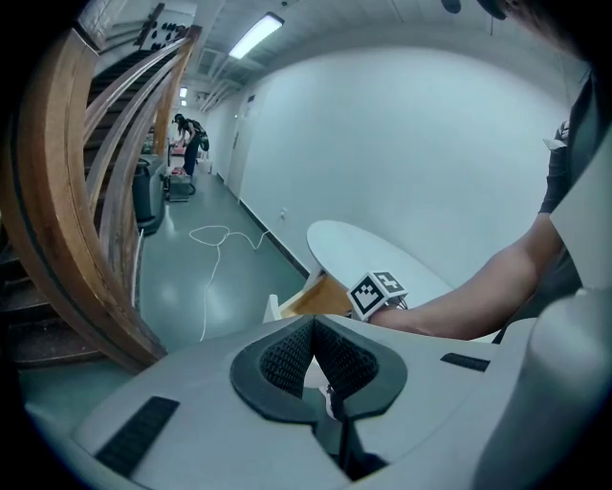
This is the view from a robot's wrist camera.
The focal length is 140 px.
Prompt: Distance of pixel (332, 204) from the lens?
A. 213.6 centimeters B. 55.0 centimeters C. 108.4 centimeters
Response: C

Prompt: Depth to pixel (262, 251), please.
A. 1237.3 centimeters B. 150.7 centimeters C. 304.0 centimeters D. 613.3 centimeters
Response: B

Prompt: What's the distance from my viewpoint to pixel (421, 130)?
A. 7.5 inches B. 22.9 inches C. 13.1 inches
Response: B

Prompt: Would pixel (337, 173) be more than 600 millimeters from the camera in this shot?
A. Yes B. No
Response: A

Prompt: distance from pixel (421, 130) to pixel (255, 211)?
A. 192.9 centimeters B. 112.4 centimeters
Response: A

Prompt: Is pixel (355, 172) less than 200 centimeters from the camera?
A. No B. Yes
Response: B

